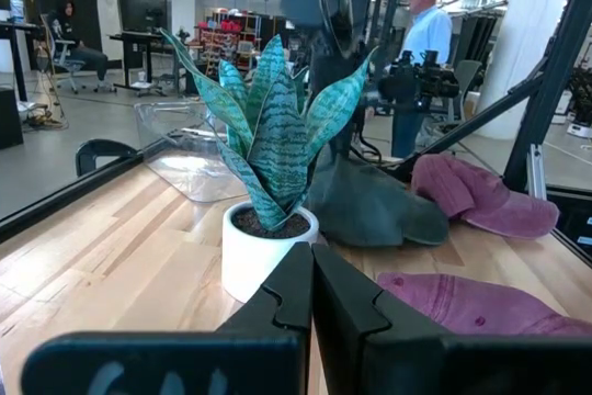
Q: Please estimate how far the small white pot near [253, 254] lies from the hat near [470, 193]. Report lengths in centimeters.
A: roughly 42.4 cm
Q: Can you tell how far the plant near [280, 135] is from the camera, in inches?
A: About 11.9 in.
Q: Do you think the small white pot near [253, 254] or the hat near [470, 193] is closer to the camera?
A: the small white pot
